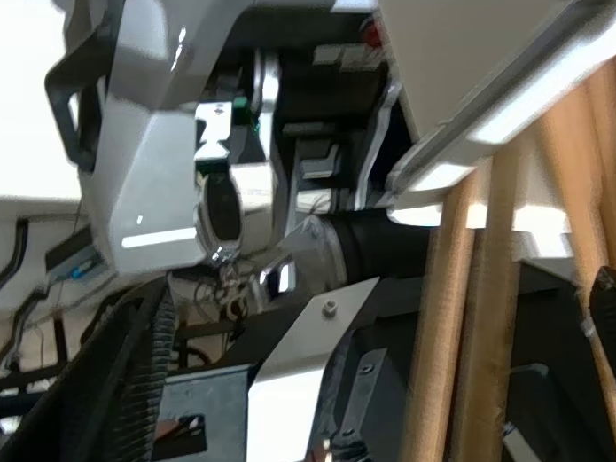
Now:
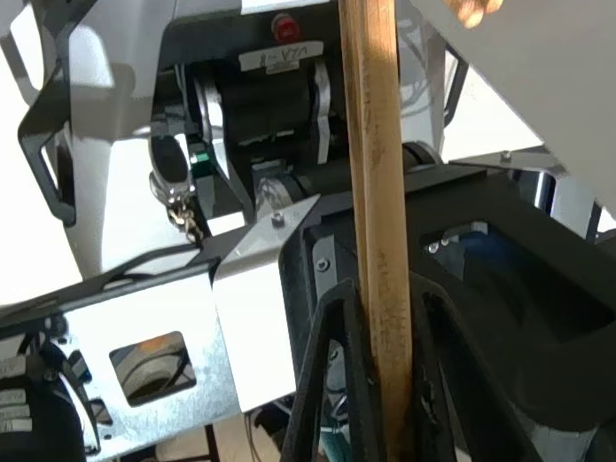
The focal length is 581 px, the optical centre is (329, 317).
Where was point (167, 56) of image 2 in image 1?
[236, 39]
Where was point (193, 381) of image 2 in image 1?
[206, 447]
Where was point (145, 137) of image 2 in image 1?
[191, 114]
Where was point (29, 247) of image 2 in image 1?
[30, 145]
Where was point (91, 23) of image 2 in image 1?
out of view
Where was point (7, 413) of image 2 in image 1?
out of view
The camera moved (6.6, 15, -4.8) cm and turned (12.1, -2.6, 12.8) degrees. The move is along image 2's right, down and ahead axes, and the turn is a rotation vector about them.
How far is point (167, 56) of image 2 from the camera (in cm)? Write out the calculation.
In image 1: (236, 39)
Lens distortion: small
With the camera's turn undone = (236, 39) rotated by (-12.1, 2.6, -12.8) degrees = (227, 200)
Parallax in y = 200 - 56 = 144 px
Pixels from centre = 200 - 317 = -117 px
Depth = (focal length * move down - pixels from centre * move ahead) / parallax = (581 * 15 - (-117) * (-4.8)) / 144 = (8715 - 561.6) / 144 = 8153.4 / 144 = 56.6 cm
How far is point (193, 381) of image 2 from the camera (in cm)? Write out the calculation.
In image 1: (206, 447)
Lens distortion: small
With the camera's turn undone = (206, 447) rotated by (-12.1, 2.6, -12.8) degrees = (273, 605)
Parallax in y = 605 - 381 = 224 px
Pixels from centre = 605 - 317 = 288 px
Depth = (focal length * move down - pixels from centre * move ahead) / parallax = (581 * 15 - 288 * (-4.8)) / 224 = (8715 - (-1382.4)) / 224 = 10097.4 / 224 = 45.1 cm
